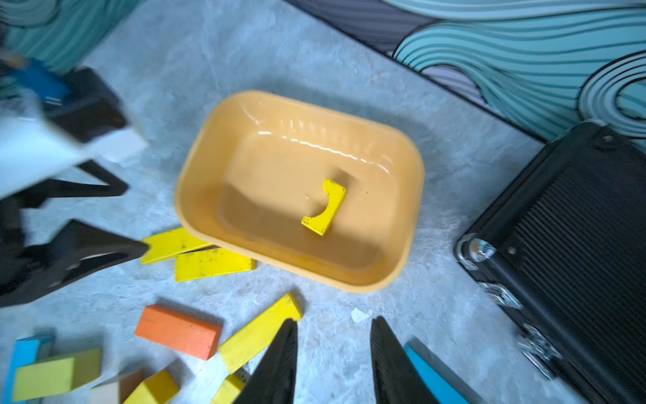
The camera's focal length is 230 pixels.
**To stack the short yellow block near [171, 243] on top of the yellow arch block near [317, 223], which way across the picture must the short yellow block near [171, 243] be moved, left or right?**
right

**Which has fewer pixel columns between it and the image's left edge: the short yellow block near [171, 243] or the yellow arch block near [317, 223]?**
the short yellow block

